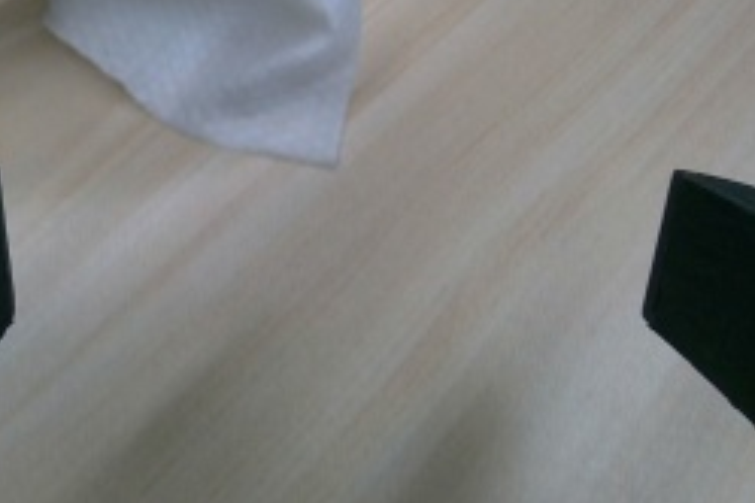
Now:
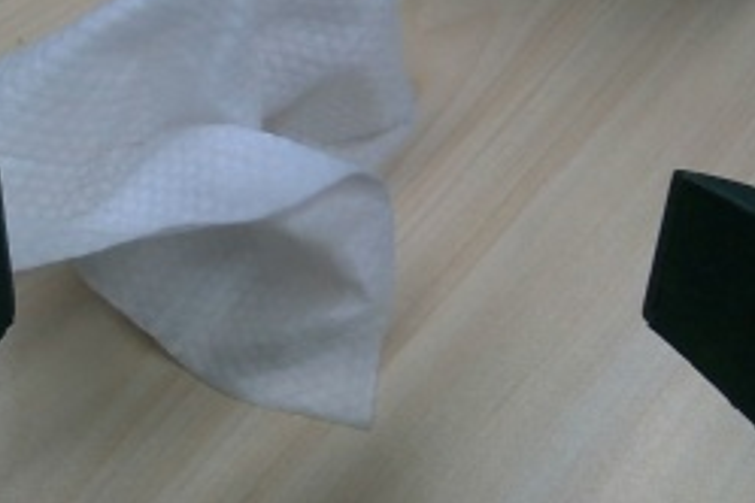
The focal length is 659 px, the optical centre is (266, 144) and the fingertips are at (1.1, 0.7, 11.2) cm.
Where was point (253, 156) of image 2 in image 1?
out of view
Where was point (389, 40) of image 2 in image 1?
out of view
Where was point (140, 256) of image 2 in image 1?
[108, 4]
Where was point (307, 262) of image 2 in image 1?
out of view
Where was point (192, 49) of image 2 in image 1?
out of view
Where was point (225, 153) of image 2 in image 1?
out of view
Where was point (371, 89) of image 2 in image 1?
out of view
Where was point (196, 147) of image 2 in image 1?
out of view
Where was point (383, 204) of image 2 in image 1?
out of view
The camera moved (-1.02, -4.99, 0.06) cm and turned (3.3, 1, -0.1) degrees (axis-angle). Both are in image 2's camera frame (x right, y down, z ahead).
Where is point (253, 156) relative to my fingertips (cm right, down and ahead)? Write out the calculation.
In image 1: out of view, so can't triangulate
Depth ≈ 13.5 cm
Right of the camera = (x - centre x) × depth / focal length = (253 - 266) × 13.5 / 659 = -0.3 cm
Down from the camera = (y - centre y) × depth / focal length = (156 - 144) × 13.5 / 659 = 0.2 cm
Offset = (right, down, depth) - fingertips = (-0.3, 0.2, 13.5) - (1.1, 0.7, 11.2) = (-1.4, -0.5, 2.3) cm
Is that point where the fingertips would close? no
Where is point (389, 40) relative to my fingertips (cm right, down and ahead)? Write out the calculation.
In image 1: out of view, so can't triangulate
Depth ≈ 15.9 cm
Right of the camera = (x - centre x) × depth / focal length = (389 - 266) × 15.9 / 659 = 3.0 cm
Down from the camera = (y - centre y) × depth / focal length = (40 - 144) × 15.9 / 659 = -2.5 cm
Offset = (right, down, depth) - fingertips = (3.0, -2.5, 15.9) - (1.1, 0.7, 11.2) = (1.9, -3.2, 4.7) cm
Is that point where the fingertips would close? no
